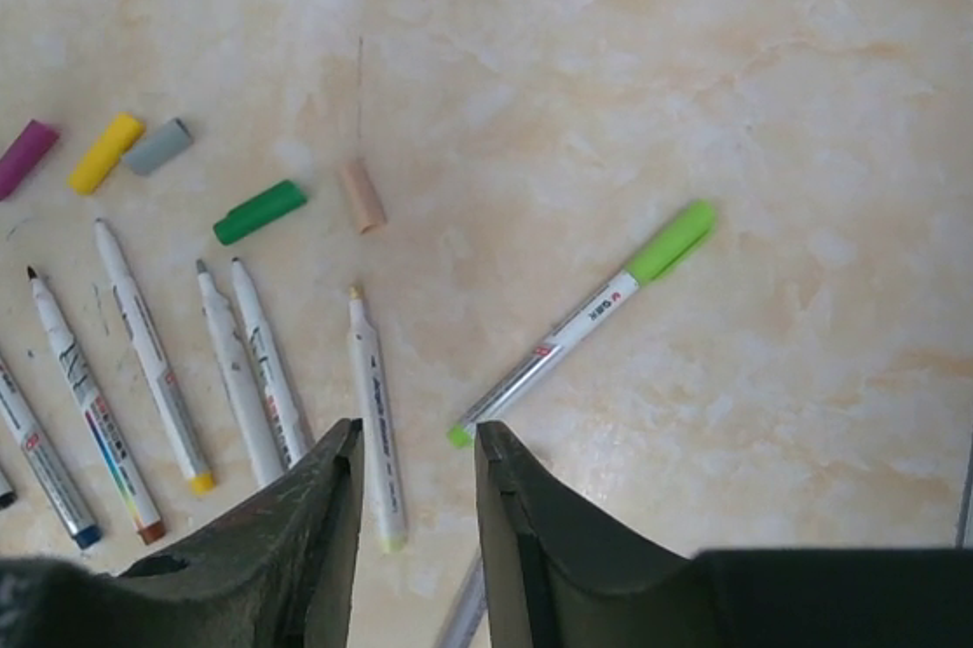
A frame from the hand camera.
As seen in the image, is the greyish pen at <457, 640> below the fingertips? Yes.
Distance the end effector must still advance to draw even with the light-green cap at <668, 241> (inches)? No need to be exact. The light-green cap at <668, 241>: 5 in.
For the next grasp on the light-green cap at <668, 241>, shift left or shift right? It's right for the light-green cap at <668, 241>.
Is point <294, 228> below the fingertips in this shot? No.
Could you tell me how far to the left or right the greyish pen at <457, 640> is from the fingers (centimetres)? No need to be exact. About 1 cm right.
